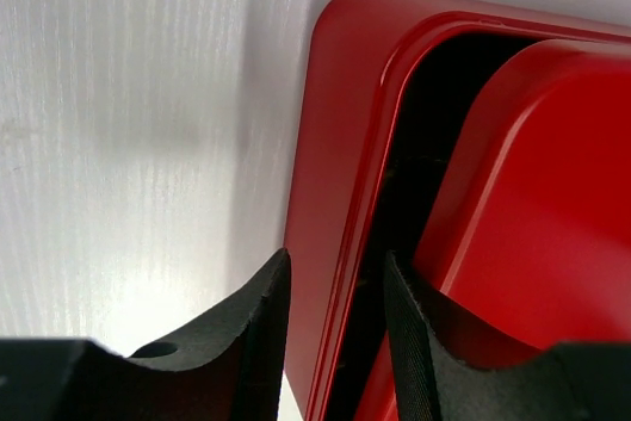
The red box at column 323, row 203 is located 0.022 meters from the end effector's fingertips.
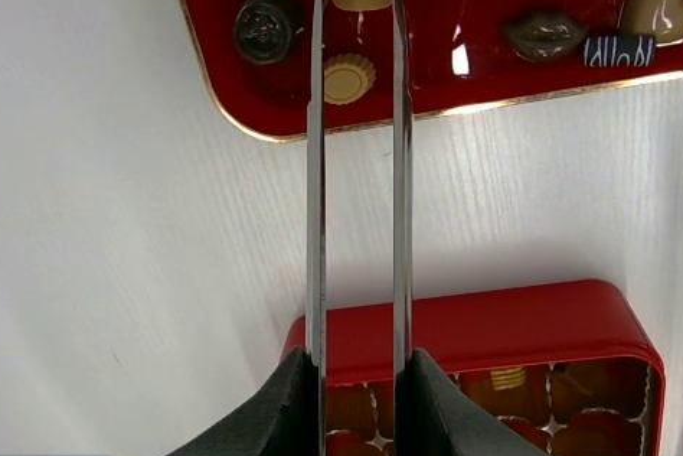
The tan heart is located 0.178 meters from the end effector's fingertips.
